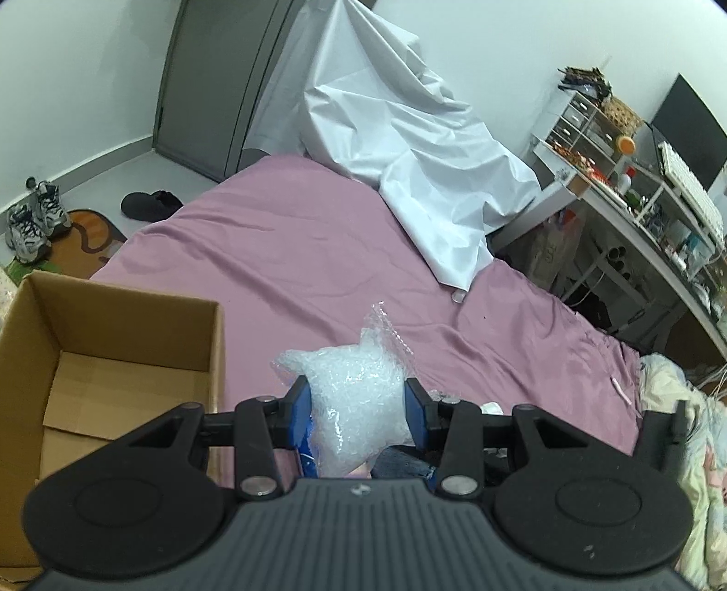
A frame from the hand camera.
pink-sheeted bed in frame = Yes.
